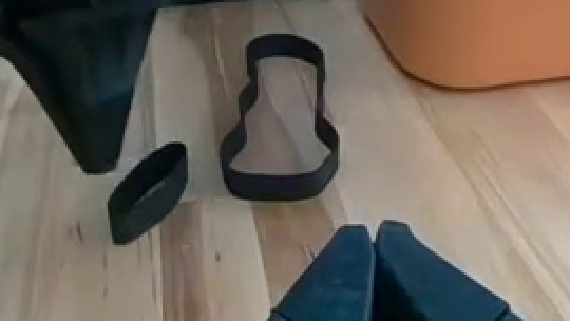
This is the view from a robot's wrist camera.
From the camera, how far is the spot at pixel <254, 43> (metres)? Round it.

0.44 m.

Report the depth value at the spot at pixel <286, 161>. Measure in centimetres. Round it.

36 cm.

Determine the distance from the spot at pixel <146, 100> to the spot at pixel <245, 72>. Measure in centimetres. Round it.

6 cm.

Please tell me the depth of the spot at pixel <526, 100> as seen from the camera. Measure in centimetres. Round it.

40 cm.

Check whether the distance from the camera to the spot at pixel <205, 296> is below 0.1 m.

Nope.

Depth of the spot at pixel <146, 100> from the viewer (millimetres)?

411 mm.

